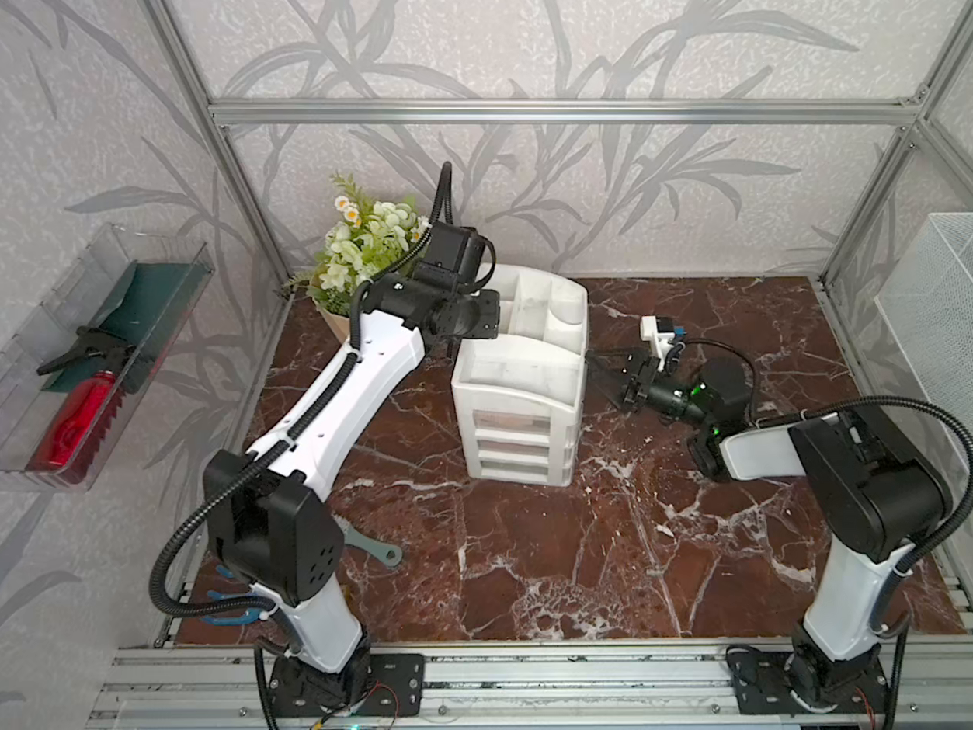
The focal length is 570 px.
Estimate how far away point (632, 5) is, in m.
0.859
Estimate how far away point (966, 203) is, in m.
0.852
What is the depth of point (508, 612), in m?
0.811
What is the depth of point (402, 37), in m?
0.889
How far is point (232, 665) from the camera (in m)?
0.780
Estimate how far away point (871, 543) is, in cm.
50.0
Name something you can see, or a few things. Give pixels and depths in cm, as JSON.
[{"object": "green card in tray", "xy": [151, 298], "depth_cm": 77.7}, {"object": "red brush in tray", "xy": [70, 446], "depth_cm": 56.6}, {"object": "black clamp in tray", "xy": [113, 350], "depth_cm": 66.6}]
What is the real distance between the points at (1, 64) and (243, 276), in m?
0.543
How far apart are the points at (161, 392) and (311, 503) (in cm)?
60.3
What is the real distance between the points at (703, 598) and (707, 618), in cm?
2.6
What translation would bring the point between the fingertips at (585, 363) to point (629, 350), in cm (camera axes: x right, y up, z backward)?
5.7, 2.2, 5.8
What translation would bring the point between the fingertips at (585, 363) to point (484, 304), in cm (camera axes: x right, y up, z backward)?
-14.2, 8.5, 11.1
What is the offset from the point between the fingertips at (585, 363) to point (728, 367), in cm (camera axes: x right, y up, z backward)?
17.8, 0.2, 10.7
